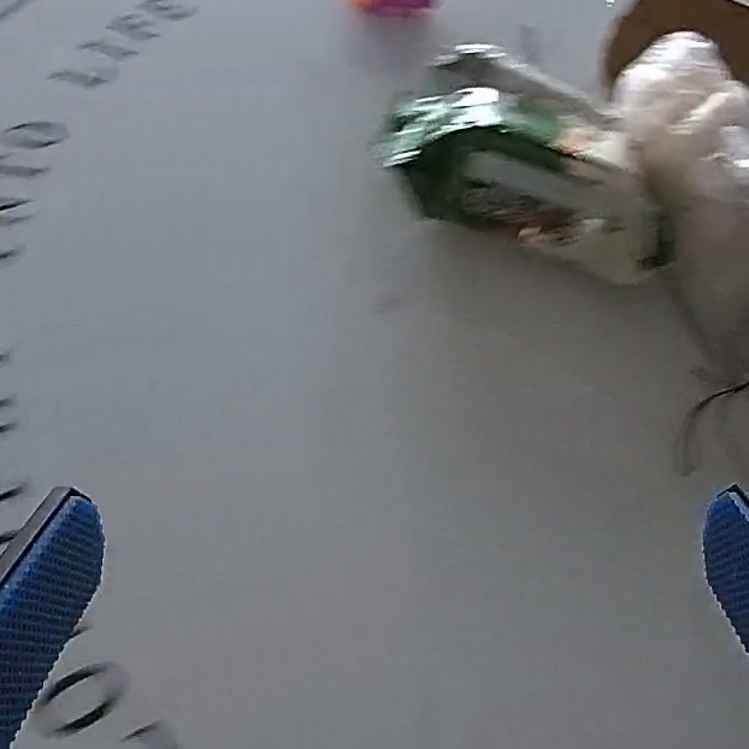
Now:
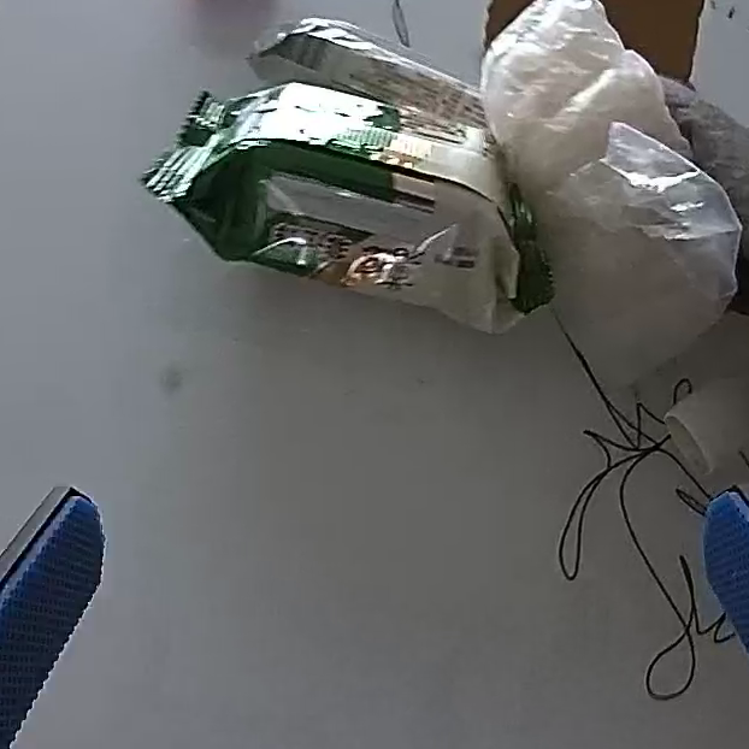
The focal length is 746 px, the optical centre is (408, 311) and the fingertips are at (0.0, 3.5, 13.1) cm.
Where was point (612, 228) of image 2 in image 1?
[725, 203]
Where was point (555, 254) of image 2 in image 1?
[678, 225]
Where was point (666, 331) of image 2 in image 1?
out of view
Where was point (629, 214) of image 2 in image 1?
[739, 191]
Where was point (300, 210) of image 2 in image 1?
[492, 179]
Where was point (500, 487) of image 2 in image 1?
[630, 402]
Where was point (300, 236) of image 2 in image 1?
[494, 199]
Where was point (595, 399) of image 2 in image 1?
[697, 344]
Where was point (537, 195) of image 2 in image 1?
[667, 180]
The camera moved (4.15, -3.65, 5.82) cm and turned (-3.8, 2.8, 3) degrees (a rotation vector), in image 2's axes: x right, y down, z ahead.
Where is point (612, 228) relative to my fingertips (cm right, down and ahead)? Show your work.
Match in image 1: (725, 203)
Lens distortion: too large to triangulate
Estimated depth ≈ 17.4 cm
Right of the camera ≈ 4.9 cm
Down from the camera ≈ -2.0 cm
From the fingertips = (right, down, depth) − fingertips = (4.9, -2.0, 17.4) − (0.0, 3.5, 13.1) = (4.9, -5.5, 4.3) cm
If I closed now, would that point be between the fingertips? no
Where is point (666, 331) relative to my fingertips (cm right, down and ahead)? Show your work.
Match in image 1: out of view, so can't triangulate
Estimated depth ≈ 18.4 cm
Right of the camera ≈ 6.6 cm
Down from the camera ≈ 0.5 cm
From the fingertips = (right, down, depth) − fingertips = (6.6, 0.5, 18.4) − (0.0, 3.5, 13.1) = (6.6, -3.0, 5.3) cm
If I closed now, would that point be between the fingertips? no
